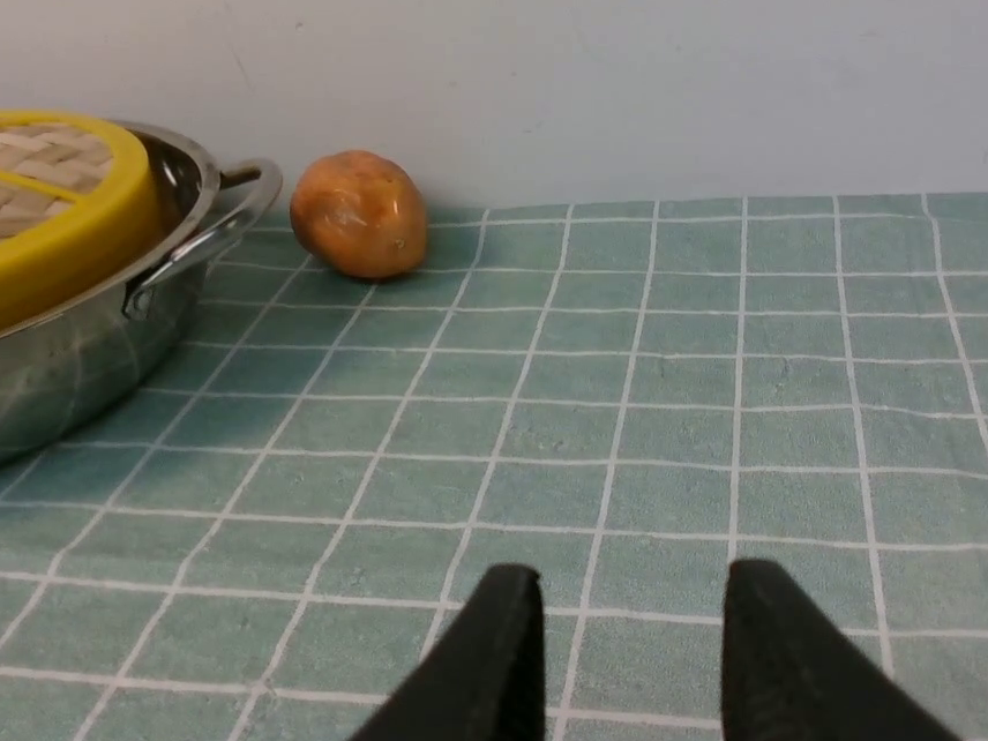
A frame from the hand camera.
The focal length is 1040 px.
Tell me how wide the brown potato @ (358, 212) is. No need to be exact.
7 centimeters

How far off is the shiny steel pot @ (8, 395) from whoever took this picture? No need to be exact.
37 centimeters

So how far away from us is the brown potato @ (358, 212) in this picture? No need to be exact.
50 centimeters

